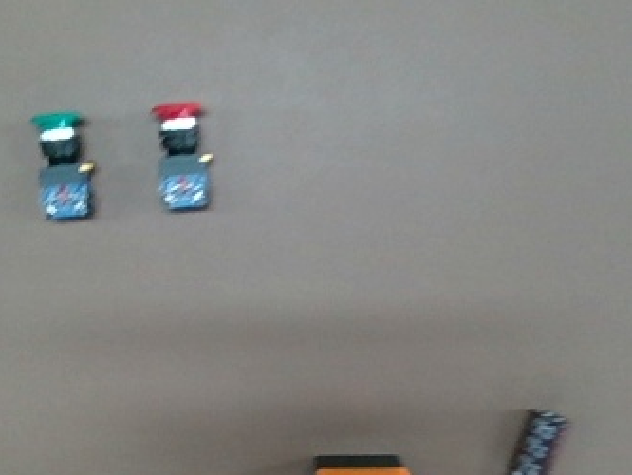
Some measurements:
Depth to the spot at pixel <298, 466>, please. About 60.4 centimetres.
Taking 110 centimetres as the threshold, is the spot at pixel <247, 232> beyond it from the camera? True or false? False.
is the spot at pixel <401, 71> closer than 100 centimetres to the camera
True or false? True.
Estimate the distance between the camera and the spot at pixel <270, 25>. About 58.2 centimetres.
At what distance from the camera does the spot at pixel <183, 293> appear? About 59.0 centimetres.
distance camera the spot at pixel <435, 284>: About 60.1 centimetres.
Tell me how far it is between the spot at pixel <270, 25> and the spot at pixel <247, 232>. About 15.9 centimetres.
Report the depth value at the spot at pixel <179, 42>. About 57.9 centimetres.
